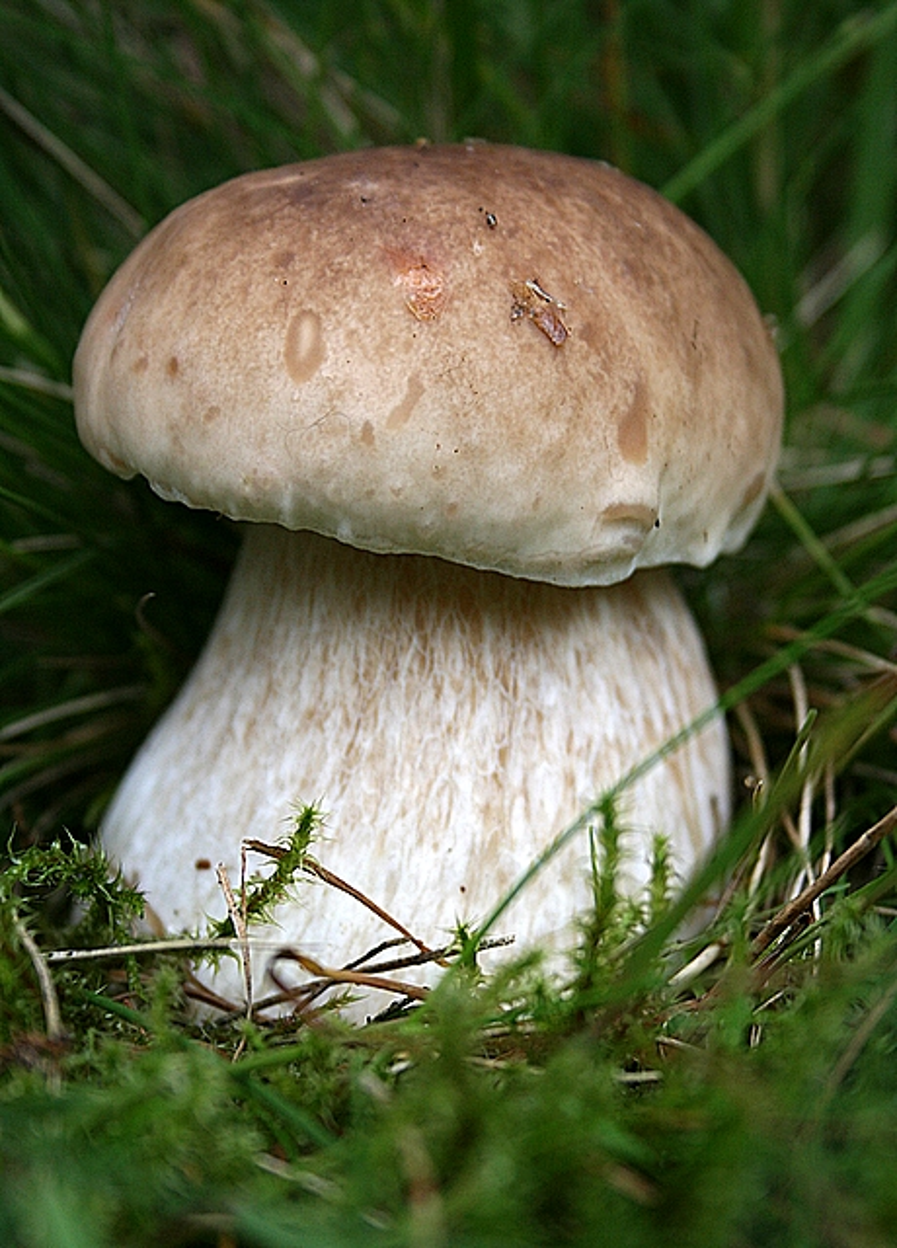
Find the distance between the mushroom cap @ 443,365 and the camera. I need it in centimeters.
about 19.6 centimeters
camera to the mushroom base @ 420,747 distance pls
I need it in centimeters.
about 22.6 centimeters
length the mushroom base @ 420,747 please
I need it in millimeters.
about 84 millimeters
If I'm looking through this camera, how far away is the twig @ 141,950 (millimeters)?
about 200 millimeters
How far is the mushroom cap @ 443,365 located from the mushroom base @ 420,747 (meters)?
about 0.056 meters
